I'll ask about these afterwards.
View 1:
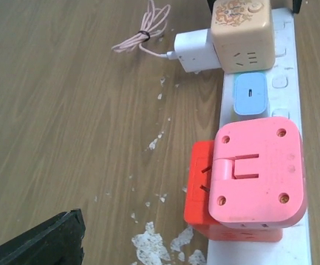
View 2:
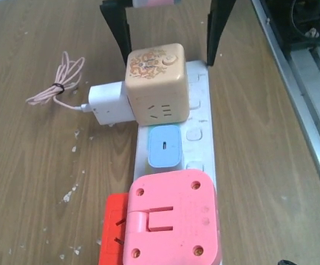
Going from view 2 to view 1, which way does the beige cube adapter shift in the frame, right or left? Right
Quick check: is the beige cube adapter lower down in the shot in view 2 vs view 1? Yes
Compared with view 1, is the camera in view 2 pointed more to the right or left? Right
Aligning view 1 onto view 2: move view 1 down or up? Down
